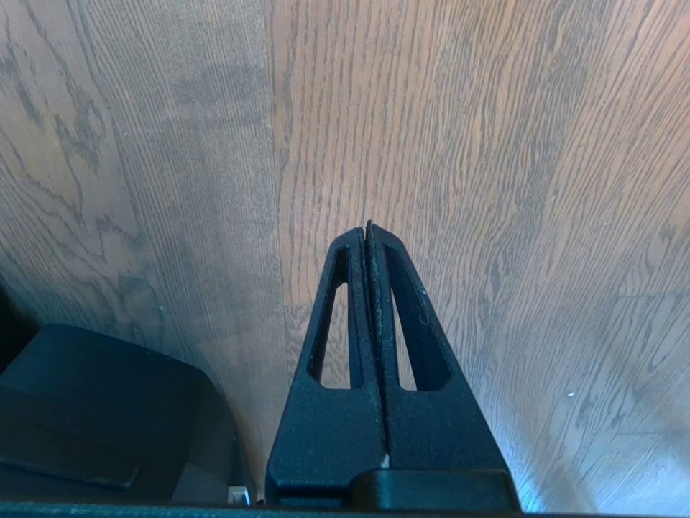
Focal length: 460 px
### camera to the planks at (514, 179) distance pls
16.9 inches

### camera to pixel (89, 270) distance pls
17.4 inches

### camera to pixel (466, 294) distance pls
20.3 inches

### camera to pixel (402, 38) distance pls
13.5 inches

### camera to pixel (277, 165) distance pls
15.5 inches

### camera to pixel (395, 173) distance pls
16.2 inches

